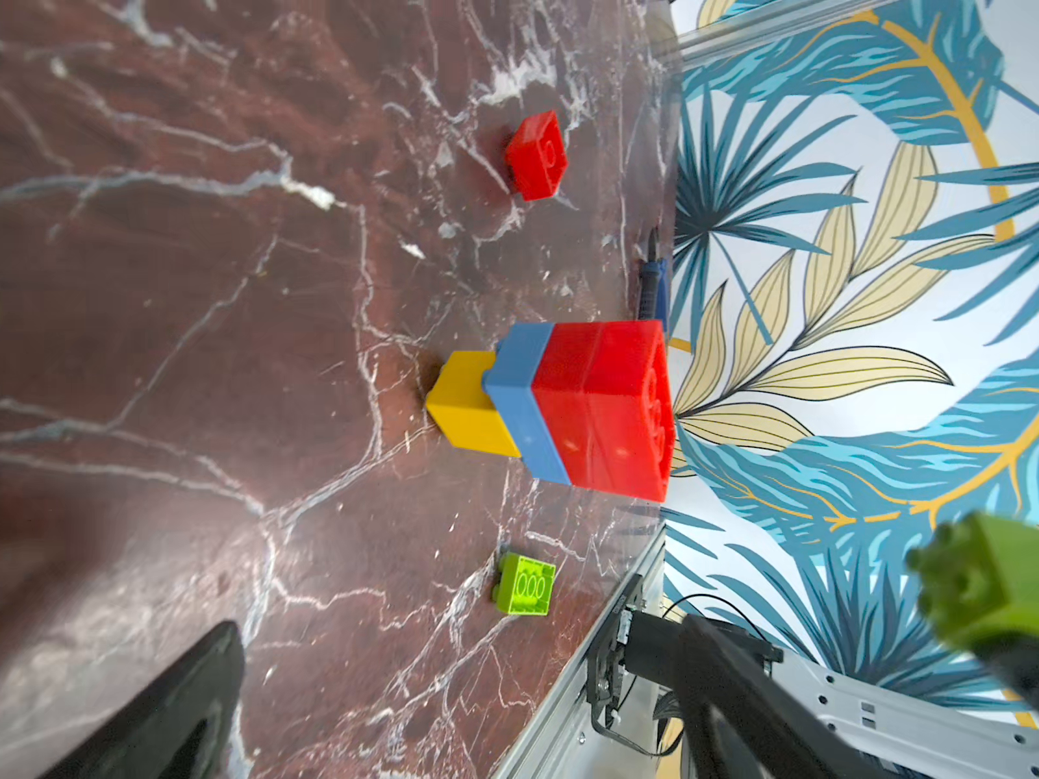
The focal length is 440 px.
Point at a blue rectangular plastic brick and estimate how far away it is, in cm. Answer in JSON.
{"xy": [509, 380], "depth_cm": 16.2}
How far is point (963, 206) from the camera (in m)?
0.558
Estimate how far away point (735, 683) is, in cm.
7.5
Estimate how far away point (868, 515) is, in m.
0.618
